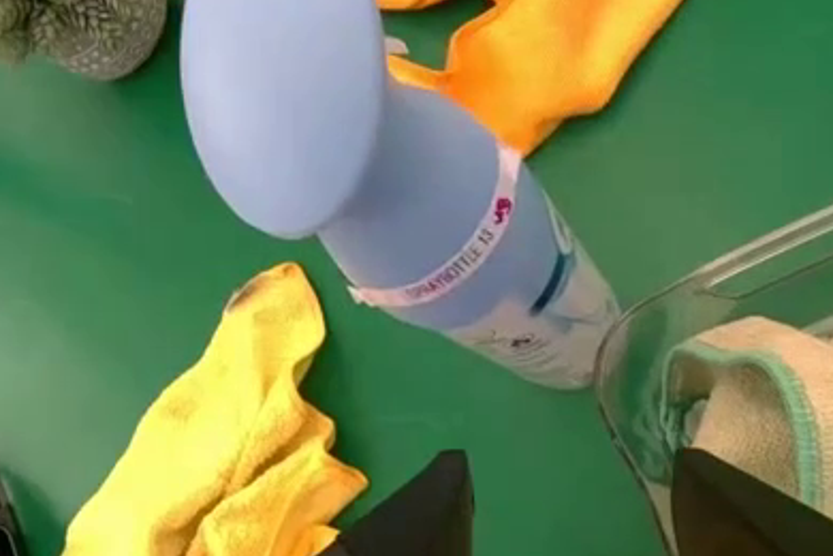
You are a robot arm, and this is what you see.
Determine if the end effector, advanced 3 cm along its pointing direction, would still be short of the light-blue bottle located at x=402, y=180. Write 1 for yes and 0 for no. 1
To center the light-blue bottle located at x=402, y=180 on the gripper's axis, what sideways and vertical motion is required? To center the light-blue bottle located at x=402, y=180 on the tool axis, the gripper moves 3 cm left and 4 cm up.
